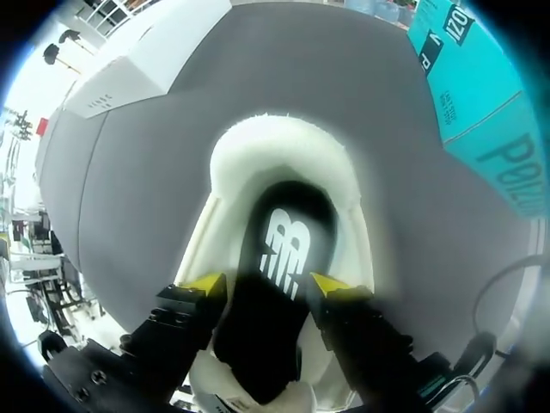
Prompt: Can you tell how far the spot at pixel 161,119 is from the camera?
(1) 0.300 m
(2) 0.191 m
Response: 2

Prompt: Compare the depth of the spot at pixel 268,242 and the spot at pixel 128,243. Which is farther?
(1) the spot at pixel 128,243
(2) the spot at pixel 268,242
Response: 1

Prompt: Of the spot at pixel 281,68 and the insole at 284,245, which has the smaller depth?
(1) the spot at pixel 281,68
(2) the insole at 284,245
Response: 2

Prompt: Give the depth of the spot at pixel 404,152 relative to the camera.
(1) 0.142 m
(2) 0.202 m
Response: 1

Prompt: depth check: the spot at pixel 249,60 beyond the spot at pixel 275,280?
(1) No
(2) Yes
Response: 2

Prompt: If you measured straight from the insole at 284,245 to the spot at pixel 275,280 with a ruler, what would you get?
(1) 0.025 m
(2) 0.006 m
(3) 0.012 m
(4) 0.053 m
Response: 1

